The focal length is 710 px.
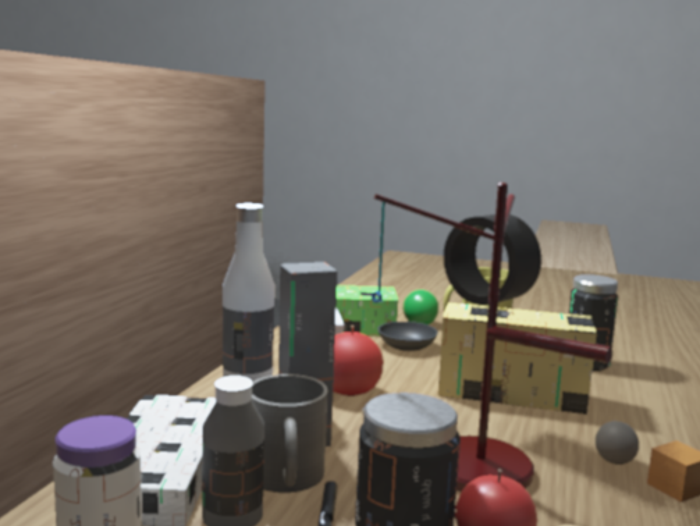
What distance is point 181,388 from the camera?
5.113 feet

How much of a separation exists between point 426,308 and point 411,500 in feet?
1.96

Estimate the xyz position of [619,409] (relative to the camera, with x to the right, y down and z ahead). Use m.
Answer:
(0.327, 0.177, 0.862)

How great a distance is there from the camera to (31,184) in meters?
1.06

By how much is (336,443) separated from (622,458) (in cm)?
28.8

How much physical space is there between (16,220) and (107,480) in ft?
2.15

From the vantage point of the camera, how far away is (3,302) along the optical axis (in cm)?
103.7

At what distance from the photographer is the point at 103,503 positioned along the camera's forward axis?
512 mm

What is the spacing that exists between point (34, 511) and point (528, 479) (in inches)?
17.25

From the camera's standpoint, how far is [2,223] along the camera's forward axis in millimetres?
1017

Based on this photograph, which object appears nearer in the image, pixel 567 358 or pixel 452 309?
pixel 567 358

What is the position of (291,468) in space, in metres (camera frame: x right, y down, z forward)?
(-0.049, 0.173, 0.605)

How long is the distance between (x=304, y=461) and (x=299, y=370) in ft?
0.31

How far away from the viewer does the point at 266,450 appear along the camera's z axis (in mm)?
644

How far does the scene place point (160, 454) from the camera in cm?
63.7

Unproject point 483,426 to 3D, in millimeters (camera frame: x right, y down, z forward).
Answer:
(129, 158, 688)

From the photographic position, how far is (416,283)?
144.8 centimetres

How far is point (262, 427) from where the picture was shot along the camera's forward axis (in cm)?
58.8

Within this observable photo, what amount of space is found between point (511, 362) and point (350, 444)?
0.23 meters
